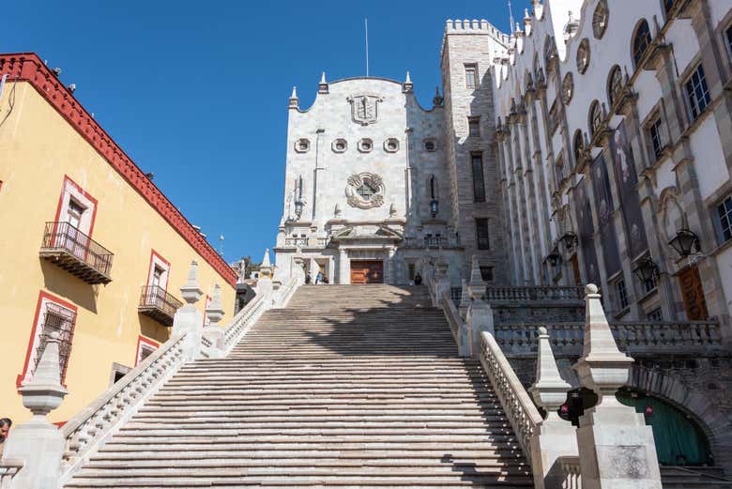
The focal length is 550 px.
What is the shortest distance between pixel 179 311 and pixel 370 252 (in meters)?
19.7

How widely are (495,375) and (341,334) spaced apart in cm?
638

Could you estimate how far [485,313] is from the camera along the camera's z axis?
46.7ft

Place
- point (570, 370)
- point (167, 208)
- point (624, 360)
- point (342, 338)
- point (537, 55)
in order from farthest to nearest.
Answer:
1. point (537, 55)
2. point (167, 208)
3. point (342, 338)
4. point (570, 370)
5. point (624, 360)

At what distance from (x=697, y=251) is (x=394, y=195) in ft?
79.2

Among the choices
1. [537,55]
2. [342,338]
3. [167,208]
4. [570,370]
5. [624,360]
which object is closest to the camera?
[624,360]

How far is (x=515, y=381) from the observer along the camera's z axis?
10.4 meters

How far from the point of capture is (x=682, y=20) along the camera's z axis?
1573cm

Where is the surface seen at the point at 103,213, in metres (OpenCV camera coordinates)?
(-7.81, -0.92, 16.44)

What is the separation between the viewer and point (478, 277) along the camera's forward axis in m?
14.9

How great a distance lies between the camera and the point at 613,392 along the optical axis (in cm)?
640

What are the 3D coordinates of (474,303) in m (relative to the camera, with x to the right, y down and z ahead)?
(2.85, 1.55, 14.51)

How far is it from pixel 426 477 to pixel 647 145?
1396 cm

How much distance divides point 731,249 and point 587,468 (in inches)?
369

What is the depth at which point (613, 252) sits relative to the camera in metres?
19.6

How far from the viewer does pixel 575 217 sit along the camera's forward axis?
74.9 feet

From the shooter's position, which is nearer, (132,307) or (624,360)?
(624,360)

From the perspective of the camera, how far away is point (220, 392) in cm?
1196

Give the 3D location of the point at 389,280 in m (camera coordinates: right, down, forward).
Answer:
(1.40, 2.09, 32.38)

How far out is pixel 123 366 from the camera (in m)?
17.1

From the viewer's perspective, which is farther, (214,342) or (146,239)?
(146,239)

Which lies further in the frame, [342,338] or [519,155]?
[519,155]

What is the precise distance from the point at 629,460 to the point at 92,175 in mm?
15290
